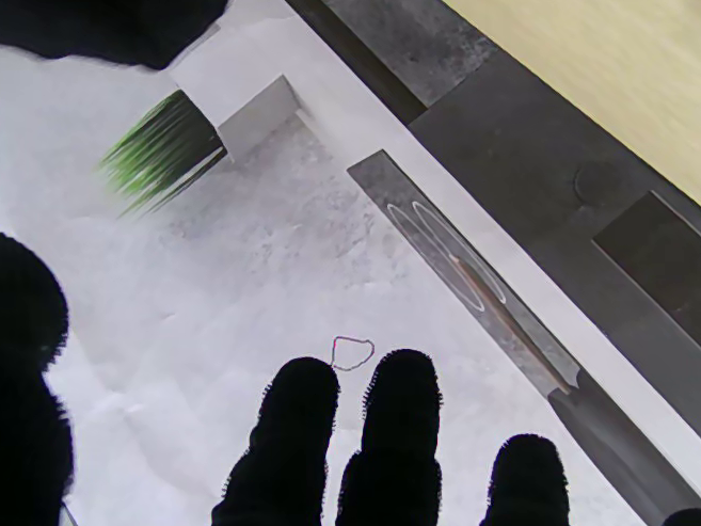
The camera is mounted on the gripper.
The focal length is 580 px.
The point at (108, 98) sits 57.3 cm from the camera.
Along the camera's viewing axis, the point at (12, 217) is 57.5 cm out.
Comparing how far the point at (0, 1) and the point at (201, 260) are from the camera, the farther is the point at (201, 260).
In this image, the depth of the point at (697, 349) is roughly 40.2 cm.
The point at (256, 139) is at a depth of 51.5 cm.
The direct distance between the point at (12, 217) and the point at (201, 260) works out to 22.9 cm.
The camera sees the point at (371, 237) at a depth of 46.5 cm.
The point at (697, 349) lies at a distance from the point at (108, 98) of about 55.0 cm.
